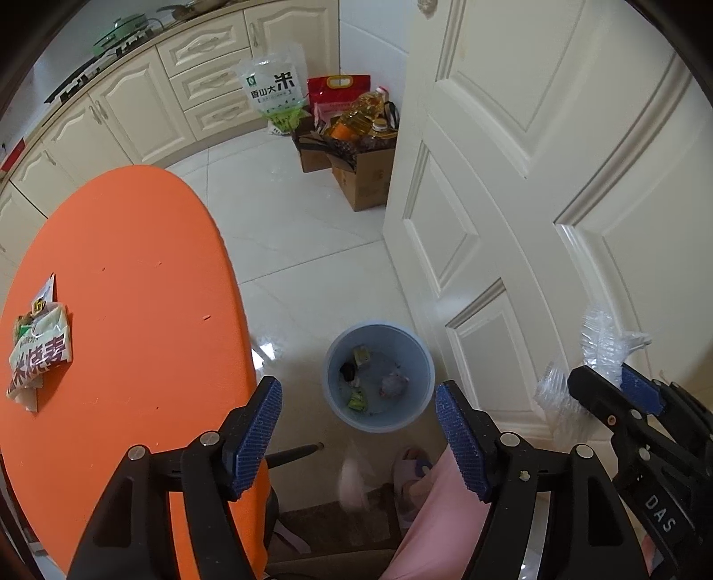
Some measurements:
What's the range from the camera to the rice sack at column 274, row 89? 96.9cm.
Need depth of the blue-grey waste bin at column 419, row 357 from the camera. 62.9cm.
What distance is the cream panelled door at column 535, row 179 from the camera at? 24.2cm.
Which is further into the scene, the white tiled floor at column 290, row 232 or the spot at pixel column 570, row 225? The white tiled floor at column 290, row 232.
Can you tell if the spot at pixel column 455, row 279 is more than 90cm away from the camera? No.
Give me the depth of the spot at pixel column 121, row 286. 17.1cm.
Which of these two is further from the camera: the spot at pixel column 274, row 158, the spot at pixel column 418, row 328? The spot at pixel column 274, row 158.
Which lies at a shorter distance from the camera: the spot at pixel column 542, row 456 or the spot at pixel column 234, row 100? The spot at pixel column 542, row 456.
